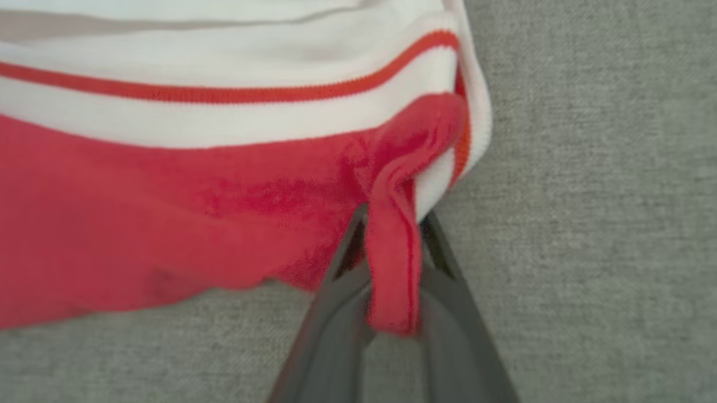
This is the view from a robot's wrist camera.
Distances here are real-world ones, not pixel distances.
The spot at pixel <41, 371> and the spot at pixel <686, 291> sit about 14.6 centimeters from each other.
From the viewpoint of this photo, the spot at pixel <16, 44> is 11.4 centimeters away.
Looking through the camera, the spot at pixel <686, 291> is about 8.8 centimeters away.
